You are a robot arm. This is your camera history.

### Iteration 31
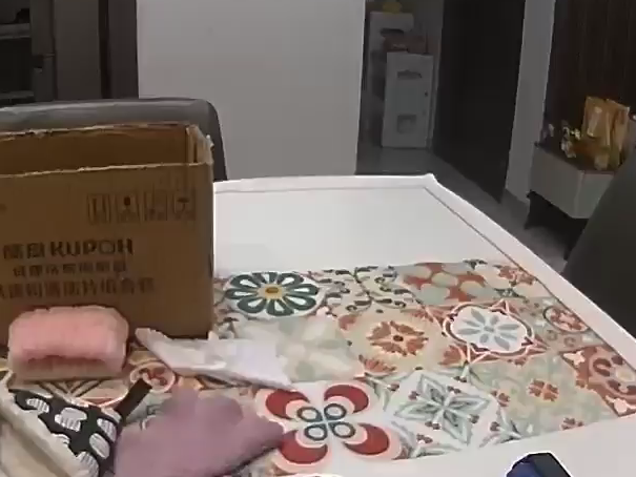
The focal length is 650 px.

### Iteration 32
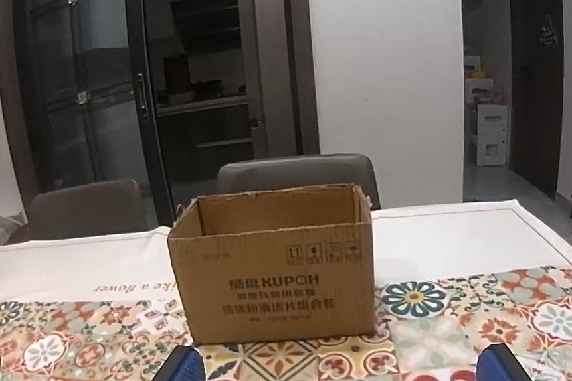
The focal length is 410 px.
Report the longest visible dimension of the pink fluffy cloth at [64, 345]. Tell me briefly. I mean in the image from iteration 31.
It comes to about 0.095 m.
